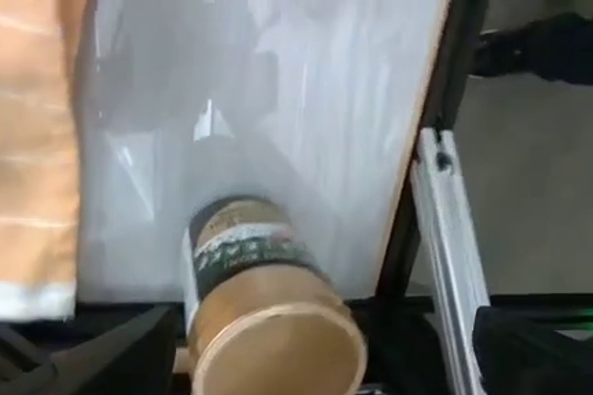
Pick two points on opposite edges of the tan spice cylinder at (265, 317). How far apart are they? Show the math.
True span ≈ 5.5 cm
Edges: (186, 325), (347, 309)
Span in pixels = √((347 - 186)² + (325 - 309)²) = 162 px
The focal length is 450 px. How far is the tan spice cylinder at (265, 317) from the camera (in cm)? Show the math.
Distance = focal length · true span / span in pixels = 450 · 5.5 / 162 = 15.3 cm
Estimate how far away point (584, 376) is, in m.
0.072
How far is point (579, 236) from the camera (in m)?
1.477
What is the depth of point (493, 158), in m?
1.250
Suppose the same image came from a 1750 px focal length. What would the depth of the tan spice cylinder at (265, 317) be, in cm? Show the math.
Distance = focal length · true span / span in pixels = 1750 · 5.5 / 162 = 59.4 cm
